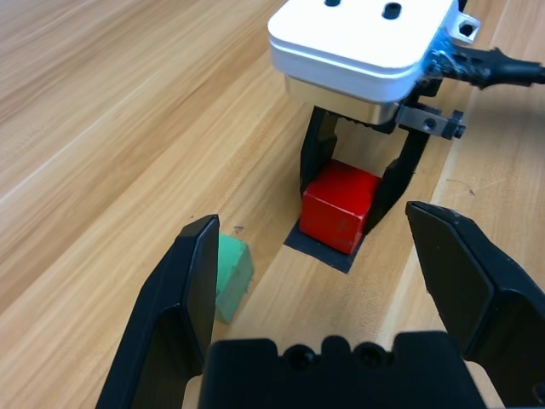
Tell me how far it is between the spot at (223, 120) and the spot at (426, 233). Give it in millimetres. Estimated: 249 mm.
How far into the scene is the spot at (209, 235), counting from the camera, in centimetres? I'd say 10.9 cm.
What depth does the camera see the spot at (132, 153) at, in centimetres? Its depth is about 30.1 cm.
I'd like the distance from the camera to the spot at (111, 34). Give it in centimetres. Its depth is about 42.3 cm.
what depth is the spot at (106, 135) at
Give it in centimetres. Its depth is about 31.7 cm.
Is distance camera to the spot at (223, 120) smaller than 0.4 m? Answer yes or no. Yes.
